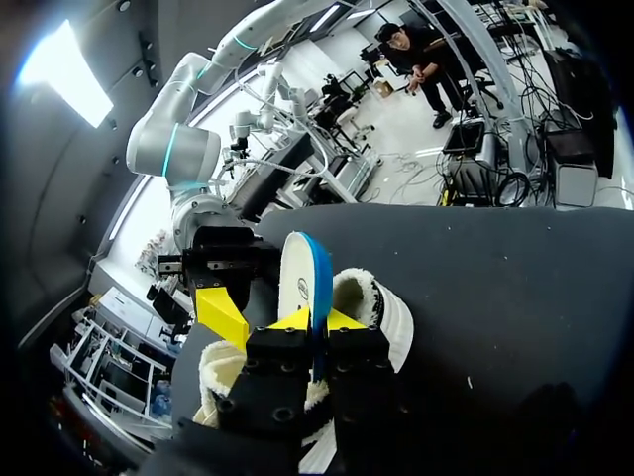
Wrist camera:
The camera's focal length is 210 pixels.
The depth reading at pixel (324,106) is 1.92 m.
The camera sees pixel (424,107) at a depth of 1.98 m.
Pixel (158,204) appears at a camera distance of 3.67 m.
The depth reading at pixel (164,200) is 3.73 m.
